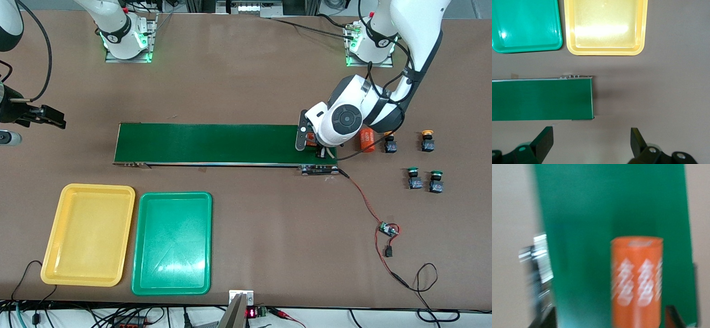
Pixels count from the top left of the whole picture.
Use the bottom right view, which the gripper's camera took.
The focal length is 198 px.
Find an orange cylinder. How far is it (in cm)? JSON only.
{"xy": [634, 285], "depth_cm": 15.6}
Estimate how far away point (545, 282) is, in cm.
20.4
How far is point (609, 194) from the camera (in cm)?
19.2
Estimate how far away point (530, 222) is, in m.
0.246
